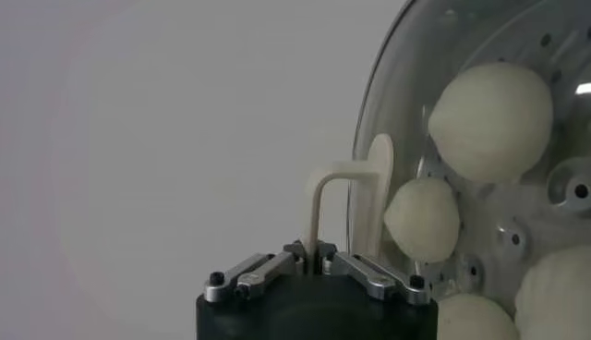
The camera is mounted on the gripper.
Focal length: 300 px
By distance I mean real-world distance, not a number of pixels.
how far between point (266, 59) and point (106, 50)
Going straight from point (266, 59) to point (106, 50) covers 0.237 m.
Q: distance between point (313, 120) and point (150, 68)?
In the real scene, point (313, 120) and point (150, 68) are separated by 0.259 m, point to point.
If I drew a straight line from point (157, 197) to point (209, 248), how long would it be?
The vector from point (157, 197) to point (209, 248) has a length of 0.115 m.
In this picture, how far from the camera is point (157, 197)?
The depth at point (157, 197) is 0.477 m.
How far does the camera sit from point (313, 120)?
From where the picture was taken, point (313, 120) is about 0.483 m away.
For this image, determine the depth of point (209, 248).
From where the picture was taken, point (209, 248) is about 0.491 m away.
